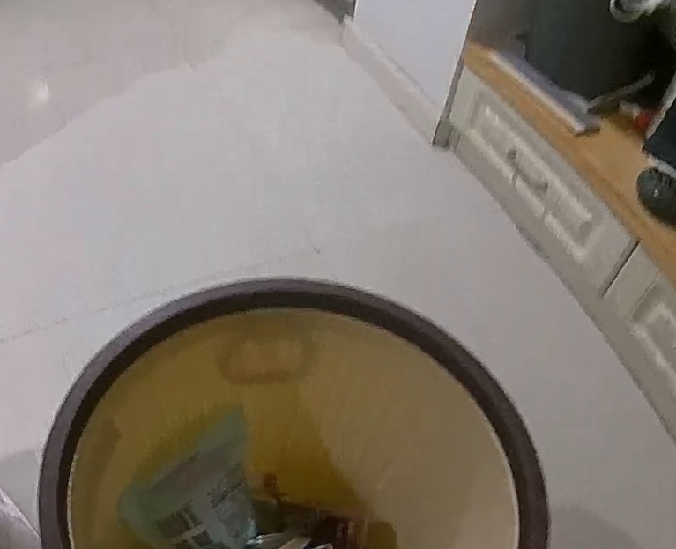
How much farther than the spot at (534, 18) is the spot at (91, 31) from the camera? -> approx. 418 mm
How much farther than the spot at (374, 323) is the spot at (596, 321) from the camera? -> approx. 735 mm
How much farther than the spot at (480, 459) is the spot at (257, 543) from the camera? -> approx. 60 mm
